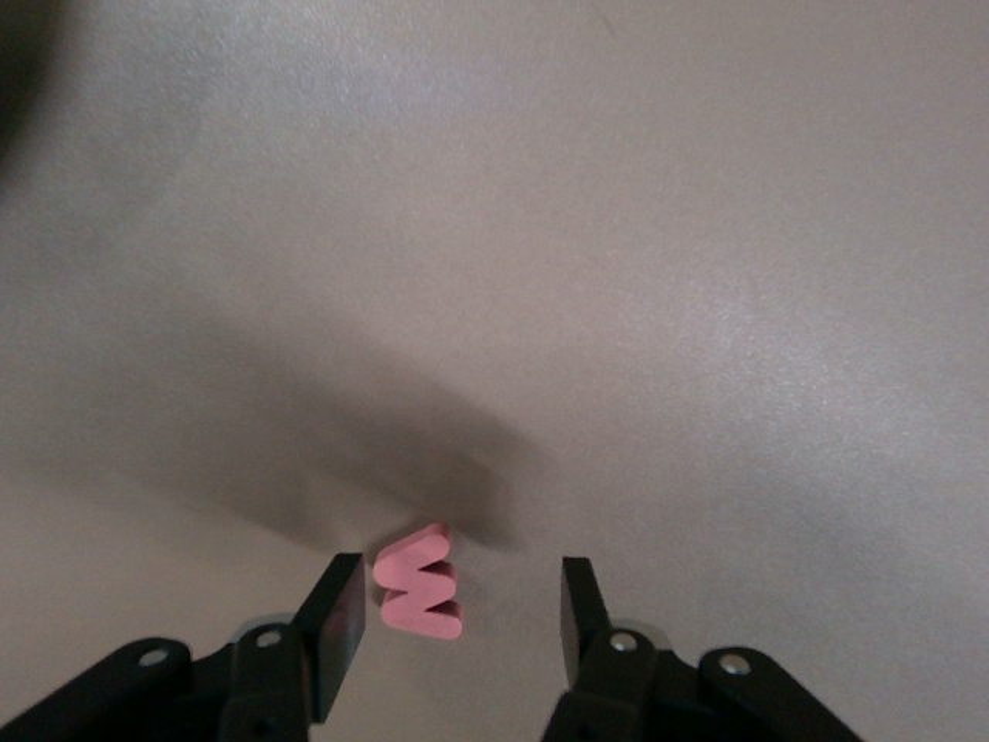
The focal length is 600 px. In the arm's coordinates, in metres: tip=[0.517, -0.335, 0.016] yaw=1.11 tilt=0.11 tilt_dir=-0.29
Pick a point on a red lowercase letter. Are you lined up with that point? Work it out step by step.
Red lowercase letter: pixel (421, 586)
Where the gripper would land: (464, 562)
Gap right in the image ≈ -0.013 m
Gap up in the image ≈ -0.004 m
Image right, in the arm's axes = (cos(yaw), sin(yaw)) = (cos(1.11), sin(1.11)) = (0.445, 0.896)
Image up, in the arm's axes = (-sin(yaw), cos(yaw)) = (-0.896, 0.445)
Move = gap right × image right + gap up × image up = -0.013 × (0.445, 0.896) + (-0.004) × (-0.896, 0.445) = (-0.002, -0.013) m
Target = tip + move = (0.517, -0.335) + (-0.002, -0.013) = (0.515, -0.348) m
Distance to move = √((-0.002)² + (-0.013)²) = 0.013 m
Lined up (within 0.02 m)? 0.013 < 0.02, so yes
